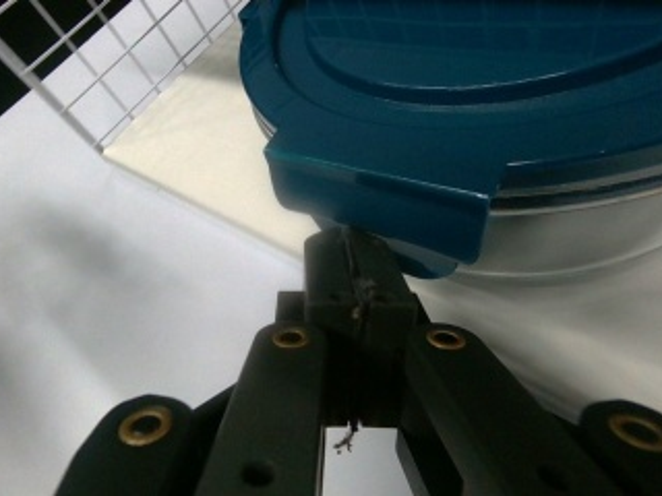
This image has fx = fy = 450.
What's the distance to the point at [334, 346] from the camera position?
8 centimetres
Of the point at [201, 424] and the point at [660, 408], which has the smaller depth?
the point at [201, 424]
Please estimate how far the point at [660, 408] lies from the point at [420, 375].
8 centimetres
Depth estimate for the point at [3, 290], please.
24 centimetres
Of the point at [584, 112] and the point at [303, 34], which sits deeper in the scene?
the point at [303, 34]
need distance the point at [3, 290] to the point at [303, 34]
22 centimetres
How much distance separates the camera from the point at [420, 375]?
7 centimetres
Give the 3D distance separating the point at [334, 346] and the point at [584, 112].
7 centimetres
